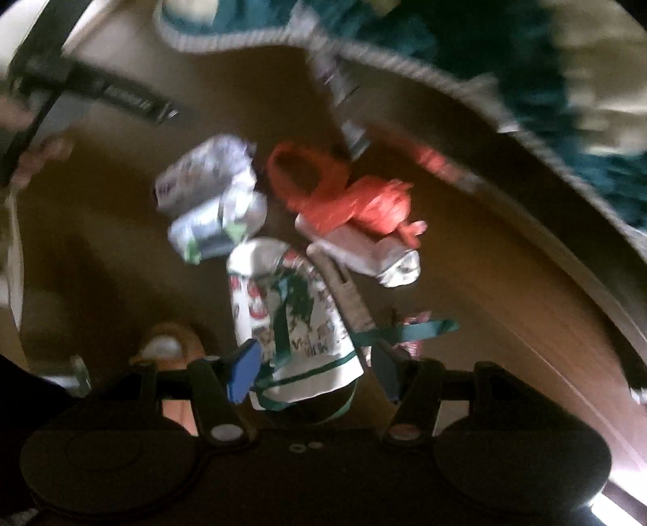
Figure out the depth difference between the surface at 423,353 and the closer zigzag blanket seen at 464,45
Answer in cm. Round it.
19 cm

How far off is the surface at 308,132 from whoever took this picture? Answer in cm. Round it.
38 cm

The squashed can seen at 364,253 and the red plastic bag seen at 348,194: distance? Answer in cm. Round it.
7 cm

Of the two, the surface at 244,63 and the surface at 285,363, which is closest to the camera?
the surface at 285,363

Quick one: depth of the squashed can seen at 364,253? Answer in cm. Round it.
31 cm

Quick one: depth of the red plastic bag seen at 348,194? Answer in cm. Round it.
31 cm

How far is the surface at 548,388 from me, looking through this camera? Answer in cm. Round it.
26 cm

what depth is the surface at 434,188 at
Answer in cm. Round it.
33 cm

